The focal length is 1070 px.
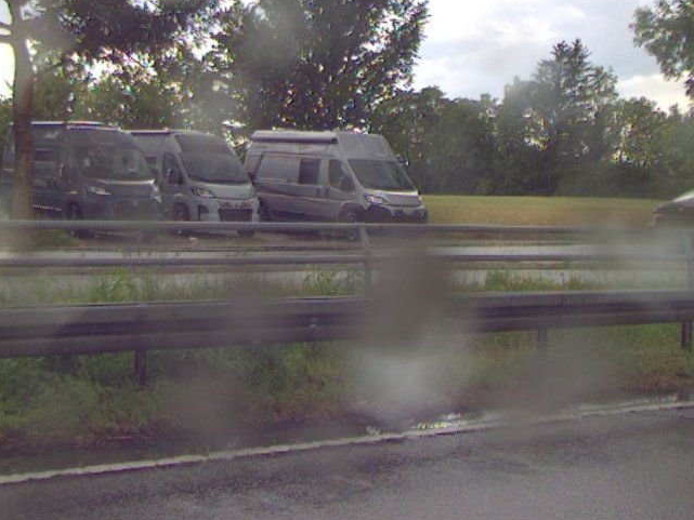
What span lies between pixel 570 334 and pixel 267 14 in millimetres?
29957

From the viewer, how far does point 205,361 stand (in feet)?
26.2

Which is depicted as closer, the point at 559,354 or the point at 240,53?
the point at 559,354

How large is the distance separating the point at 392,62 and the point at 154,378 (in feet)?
109

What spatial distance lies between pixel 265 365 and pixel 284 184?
68.3 ft

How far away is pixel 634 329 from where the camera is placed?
1182 centimetres

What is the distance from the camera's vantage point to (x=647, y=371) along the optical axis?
9.49 metres

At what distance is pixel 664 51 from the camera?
38309mm

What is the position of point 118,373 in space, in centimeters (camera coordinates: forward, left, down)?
(767, 167, 79)

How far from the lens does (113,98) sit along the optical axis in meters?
37.0

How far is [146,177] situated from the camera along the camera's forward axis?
23.3 meters

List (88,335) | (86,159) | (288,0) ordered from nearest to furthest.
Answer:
(88,335) < (86,159) < (288,0)

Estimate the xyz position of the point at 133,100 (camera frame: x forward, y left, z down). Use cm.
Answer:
(3697, 761, -544)

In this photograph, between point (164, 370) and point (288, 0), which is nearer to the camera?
point (164, 370)

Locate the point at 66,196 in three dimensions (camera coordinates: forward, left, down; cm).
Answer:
(2332, 629, -137)

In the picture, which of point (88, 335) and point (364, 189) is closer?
point (88, 335)

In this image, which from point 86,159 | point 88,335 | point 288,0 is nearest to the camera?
point 88,335

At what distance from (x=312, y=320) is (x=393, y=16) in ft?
104

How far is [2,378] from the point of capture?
7.16 meters

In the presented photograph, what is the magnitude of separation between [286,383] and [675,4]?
33.5 metres

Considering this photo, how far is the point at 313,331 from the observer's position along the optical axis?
8104 millimetres

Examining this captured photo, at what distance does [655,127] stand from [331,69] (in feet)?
39.0

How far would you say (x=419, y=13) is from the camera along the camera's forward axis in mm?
38340
